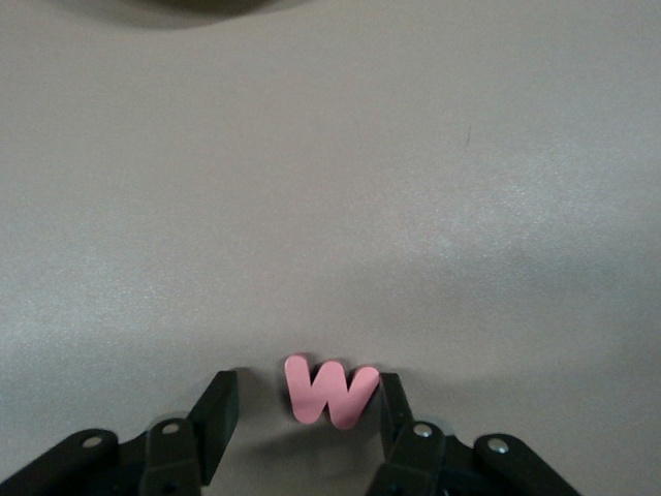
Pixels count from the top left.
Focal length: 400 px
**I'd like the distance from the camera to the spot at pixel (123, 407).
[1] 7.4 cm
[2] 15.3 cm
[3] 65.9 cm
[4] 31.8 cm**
[2] 15.3 cm

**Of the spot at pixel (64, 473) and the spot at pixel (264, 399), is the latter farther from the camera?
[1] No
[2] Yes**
[2] Yes

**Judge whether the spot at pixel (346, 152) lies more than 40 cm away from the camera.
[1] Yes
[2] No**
[2] No

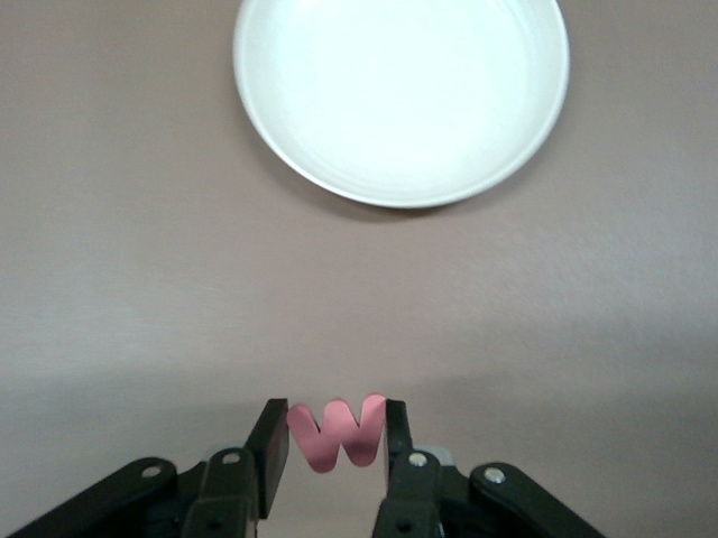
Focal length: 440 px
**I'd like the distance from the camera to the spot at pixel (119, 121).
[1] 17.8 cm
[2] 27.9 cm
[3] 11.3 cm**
[2] 27.9 cm

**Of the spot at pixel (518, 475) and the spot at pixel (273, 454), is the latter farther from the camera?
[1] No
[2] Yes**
[2] Yes

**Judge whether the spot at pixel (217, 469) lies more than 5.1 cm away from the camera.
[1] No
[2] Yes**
[2] Yes

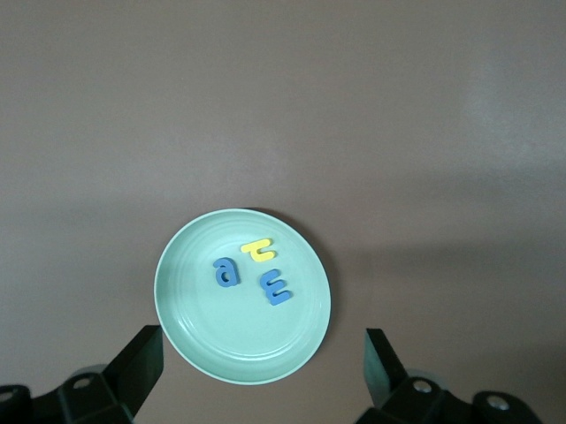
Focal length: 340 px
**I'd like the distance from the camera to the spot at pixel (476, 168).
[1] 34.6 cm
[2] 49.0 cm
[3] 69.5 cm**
[1] 34.6 cm

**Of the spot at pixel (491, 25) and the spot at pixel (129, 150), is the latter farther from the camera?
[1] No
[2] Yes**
[2] Yes

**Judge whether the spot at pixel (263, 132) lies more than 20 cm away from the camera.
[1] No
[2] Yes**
[2] Yes

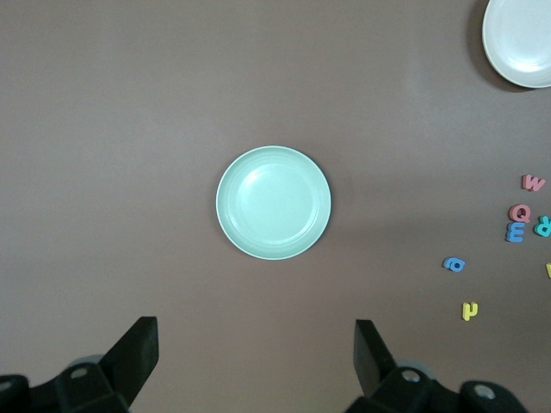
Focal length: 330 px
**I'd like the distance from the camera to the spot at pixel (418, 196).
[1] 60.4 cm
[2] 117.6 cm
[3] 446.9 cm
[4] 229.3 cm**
[1] 60.4 cm

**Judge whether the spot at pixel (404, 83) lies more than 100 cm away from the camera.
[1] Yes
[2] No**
[2] No

